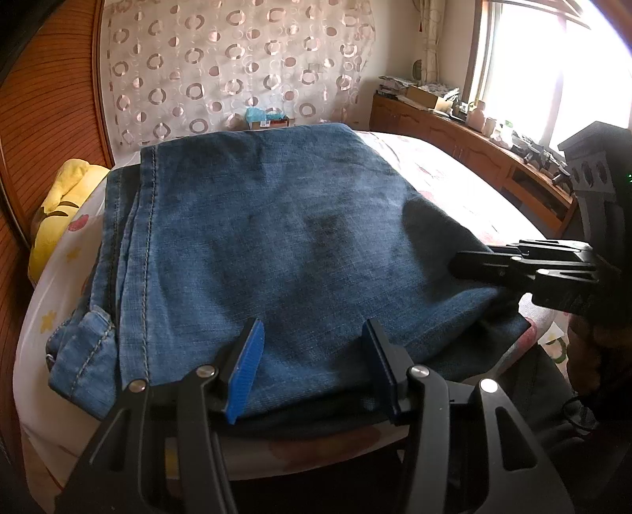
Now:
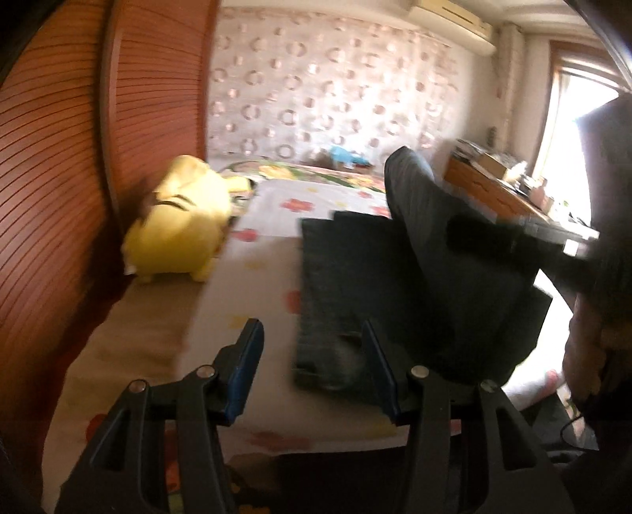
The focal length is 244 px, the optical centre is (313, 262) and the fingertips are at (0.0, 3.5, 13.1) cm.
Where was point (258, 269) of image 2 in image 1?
[74, 258]
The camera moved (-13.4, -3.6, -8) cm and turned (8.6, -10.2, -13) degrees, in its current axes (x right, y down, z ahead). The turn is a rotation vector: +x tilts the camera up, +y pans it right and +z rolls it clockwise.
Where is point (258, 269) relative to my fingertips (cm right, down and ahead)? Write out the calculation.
Match in image 1: (74, 258)
Lens distortion: too large to triangulate
Estimated depth ≈ 26.9 cm
Right of the camera ≈ -6.2 cm
Down from the camera ≈ 0.7 cm
From the fingertips = (right, down, depth) - fingertips = (-6.2, 0.7, 26.9) - (0.0, 3.5, 13.1) = (-6.2, -2.8, 13.8) cm
Between the fingers? no
